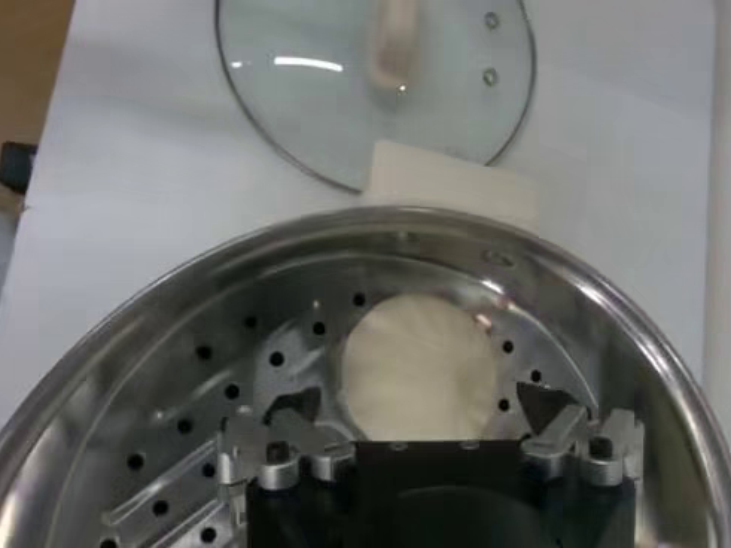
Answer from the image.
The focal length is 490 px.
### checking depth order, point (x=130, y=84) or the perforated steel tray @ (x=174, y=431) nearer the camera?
the perforated steel tray @ (x=174, y=431)

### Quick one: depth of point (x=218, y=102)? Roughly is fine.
0.40 m

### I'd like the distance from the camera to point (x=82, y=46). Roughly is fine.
0.39 m

